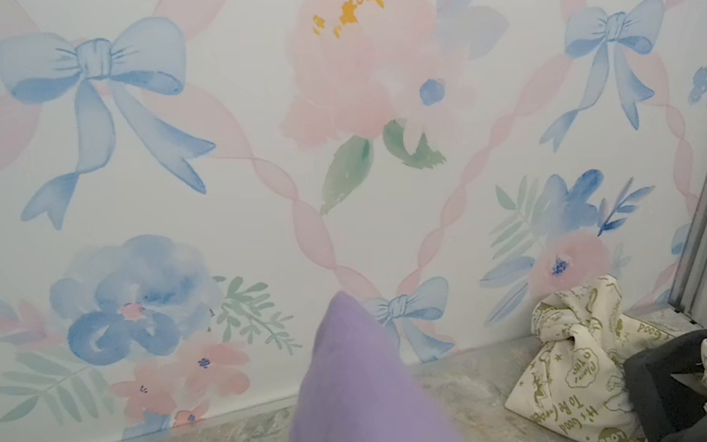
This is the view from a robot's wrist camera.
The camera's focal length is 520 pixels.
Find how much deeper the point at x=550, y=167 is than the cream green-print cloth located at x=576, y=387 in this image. ~4.6 inches
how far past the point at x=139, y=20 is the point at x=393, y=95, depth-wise ~4.0 inches
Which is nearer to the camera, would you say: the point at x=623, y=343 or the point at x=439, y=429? the point at x=439, y=429
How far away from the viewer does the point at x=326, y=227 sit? ~22.8 inches
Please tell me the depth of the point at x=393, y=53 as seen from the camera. ~20.9 inches
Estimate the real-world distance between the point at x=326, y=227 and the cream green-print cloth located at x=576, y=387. ~12.4 inches
